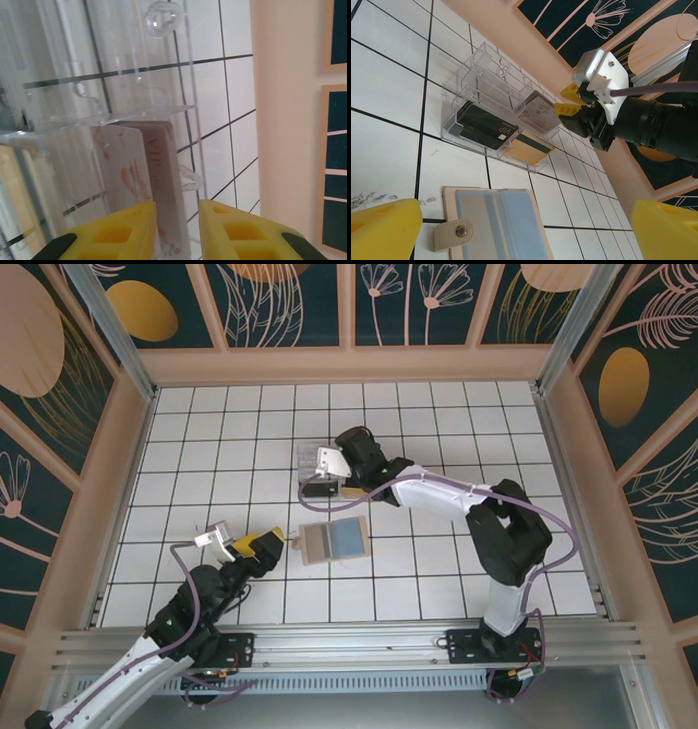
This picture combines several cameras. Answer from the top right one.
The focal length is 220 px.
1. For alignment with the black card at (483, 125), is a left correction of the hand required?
Yes
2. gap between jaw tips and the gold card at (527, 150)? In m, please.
0.268 m
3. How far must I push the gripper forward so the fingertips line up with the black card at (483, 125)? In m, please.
0.194 m
